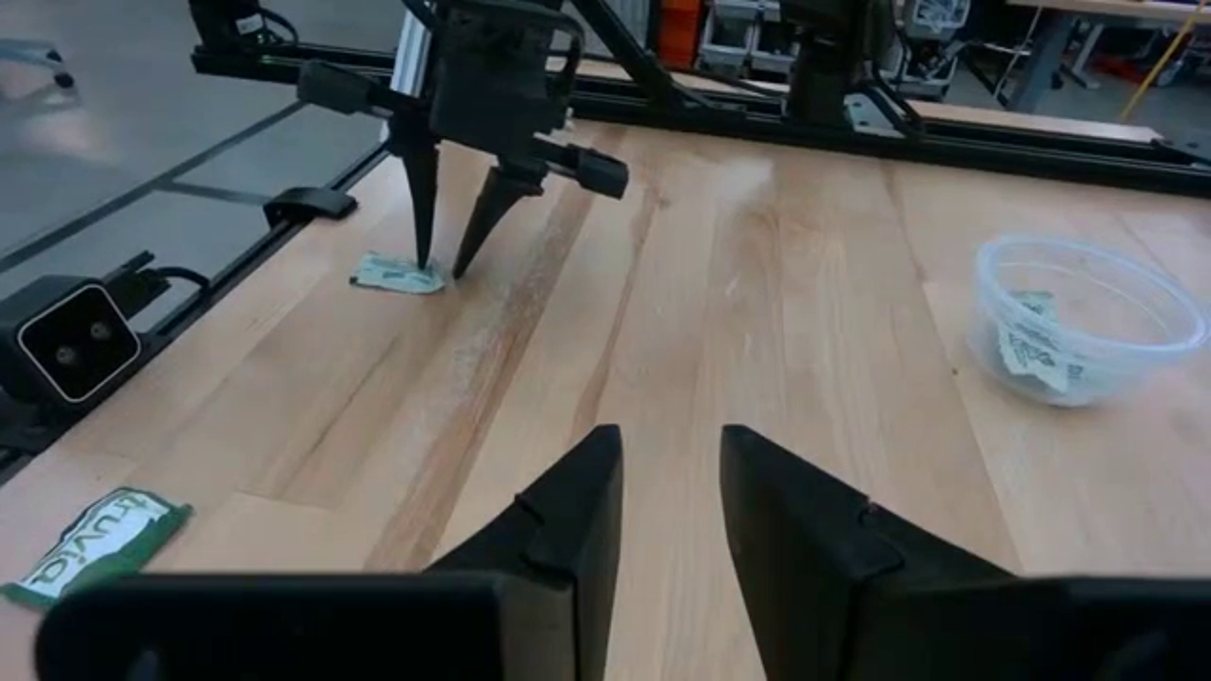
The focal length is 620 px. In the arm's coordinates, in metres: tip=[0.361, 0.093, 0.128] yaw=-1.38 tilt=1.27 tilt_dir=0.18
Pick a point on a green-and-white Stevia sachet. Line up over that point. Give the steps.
Green-and-white Stevia sachet: pixel (133, 521)
Where the gripper would land: below the image
Error right in the image ≈ -0.190 m
Error up in the image ≈ 0.067 m
Image right, in the arm's axes = (cos(yaw), sin(yaw)) = (cos(-1.38), sin(-1.38)) = (0.190, -0.982)
Image up, in the arm's axes = (-sin(yaw), cos(yaw)) = (0.982, 0.190)
Move = error right * image right + error up * image up = -0.190 * (0.190, -0.982) + 0.067 * (0.982, 0.190) = (0.030, 0.199) m
New position = tip + move = (0.361, 0.093) + (0.030, 0.199) = (0.391, 0.292) m
Distance to move = sqrt(0.030^2 + 0.199^2) = 0.201 m
Lined up already (within 0.02 m)? 0.201 >= 0.02, so no
